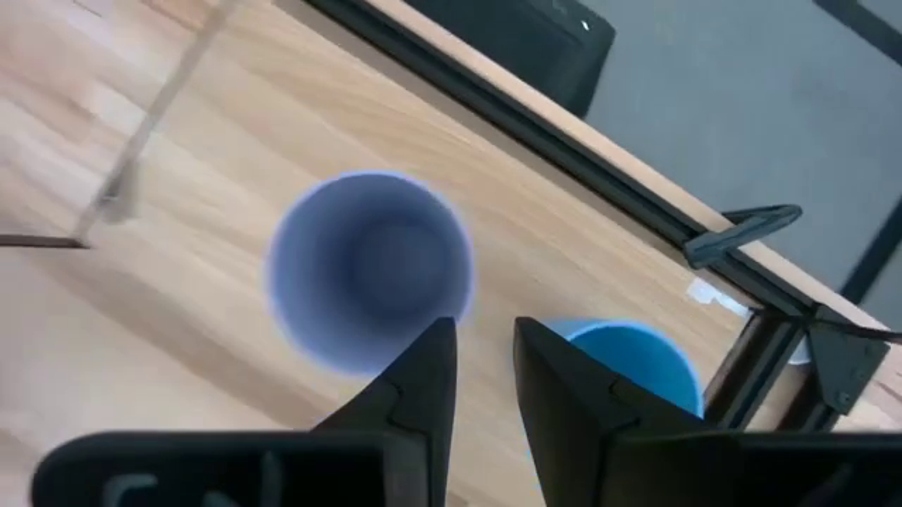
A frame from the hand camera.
How far are the gripper fingertips from the lavender cup? Give it in mm. No need to be exact.
Answer:
191 mm
Is the separation between the blue cup located at (641, 365) and the tool tip below 60 mm?
Answer:
no
